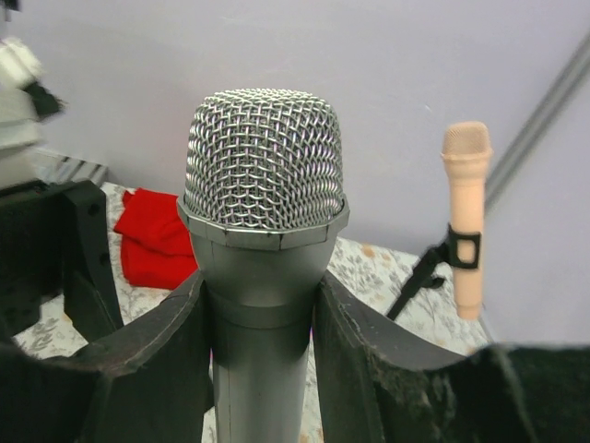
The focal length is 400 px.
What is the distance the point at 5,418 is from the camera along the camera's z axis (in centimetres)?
3.2

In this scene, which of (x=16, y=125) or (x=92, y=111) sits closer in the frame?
(x=16, y=125)

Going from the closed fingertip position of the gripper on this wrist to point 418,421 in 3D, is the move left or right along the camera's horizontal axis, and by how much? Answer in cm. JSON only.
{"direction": "right", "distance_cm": 2.8}

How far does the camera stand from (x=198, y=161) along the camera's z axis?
100 millimetres

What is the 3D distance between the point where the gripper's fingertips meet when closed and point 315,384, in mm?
410

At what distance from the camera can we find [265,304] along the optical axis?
110mm

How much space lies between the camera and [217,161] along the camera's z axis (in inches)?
3.80

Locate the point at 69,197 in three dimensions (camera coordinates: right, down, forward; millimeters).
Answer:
(-121, -13, 204)

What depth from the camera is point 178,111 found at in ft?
2.24

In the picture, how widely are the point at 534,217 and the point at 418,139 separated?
0.758 feet

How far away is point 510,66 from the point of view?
2.203 feet

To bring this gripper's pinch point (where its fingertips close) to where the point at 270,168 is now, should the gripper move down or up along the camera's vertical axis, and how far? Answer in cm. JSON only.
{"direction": "up", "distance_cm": 3.3}

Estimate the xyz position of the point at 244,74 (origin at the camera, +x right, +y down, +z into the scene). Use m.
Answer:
(-0.084, -0.242, 0.653)

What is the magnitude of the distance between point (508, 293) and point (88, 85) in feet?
2.63

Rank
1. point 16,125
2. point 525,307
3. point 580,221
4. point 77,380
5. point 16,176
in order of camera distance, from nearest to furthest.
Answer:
point 77,380
point 16,125
point 16,176
point 580,221
point 525,307

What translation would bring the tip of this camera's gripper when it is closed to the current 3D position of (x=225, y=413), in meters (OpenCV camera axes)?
(-0.012, 0.047, -0.013)

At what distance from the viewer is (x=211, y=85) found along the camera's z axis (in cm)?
66.0

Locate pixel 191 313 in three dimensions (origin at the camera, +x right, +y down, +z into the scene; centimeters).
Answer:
(-2.6, 2.3, 9.7)

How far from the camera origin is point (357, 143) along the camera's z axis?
2.411 ft

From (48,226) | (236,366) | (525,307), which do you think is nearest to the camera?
(236,366)

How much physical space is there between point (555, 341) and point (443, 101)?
412 mm

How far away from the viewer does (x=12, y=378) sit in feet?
0.11

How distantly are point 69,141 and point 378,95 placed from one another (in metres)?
0.56

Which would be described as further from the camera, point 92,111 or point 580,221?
point 92,111

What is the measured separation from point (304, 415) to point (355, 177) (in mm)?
449

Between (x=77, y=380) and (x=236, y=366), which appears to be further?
(x=236, y=366)

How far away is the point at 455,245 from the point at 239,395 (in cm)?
39.2
